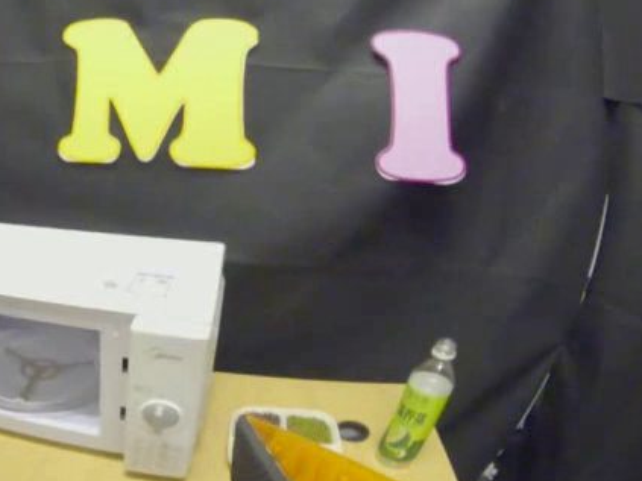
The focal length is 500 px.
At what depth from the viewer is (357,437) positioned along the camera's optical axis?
681 millimetres

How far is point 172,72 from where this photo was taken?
31.20 inches

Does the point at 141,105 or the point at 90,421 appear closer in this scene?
the point at 90,421

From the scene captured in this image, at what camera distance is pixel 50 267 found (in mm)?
545

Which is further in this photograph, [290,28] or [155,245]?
[290,28]

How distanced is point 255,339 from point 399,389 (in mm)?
301

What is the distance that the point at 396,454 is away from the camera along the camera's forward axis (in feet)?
2.009

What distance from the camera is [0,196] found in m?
0.765

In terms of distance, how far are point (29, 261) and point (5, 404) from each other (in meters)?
0.233

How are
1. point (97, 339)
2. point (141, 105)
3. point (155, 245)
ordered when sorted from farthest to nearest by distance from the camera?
point (141, 105), point (155, 245), point (97, 339)

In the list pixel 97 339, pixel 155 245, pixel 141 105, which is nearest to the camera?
pixel 97 339

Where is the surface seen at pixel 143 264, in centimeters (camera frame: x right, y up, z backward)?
(-23.6, -3.7, -61.4)

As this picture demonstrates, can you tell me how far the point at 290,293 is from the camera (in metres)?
0.902

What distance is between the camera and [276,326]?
91.5 cm

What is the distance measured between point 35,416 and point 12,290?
216mm

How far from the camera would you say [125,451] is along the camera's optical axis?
0.489 m

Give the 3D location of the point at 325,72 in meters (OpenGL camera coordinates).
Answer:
(0.030, 0.335, -0.834)

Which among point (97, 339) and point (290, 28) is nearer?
point (97, 339)

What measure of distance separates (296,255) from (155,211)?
274mm

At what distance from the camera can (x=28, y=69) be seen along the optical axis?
2.359ft

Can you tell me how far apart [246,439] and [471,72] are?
890 mm

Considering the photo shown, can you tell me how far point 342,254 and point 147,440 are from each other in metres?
0.523

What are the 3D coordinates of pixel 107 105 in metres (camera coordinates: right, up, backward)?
(-0.369, 0.283, -0.780)
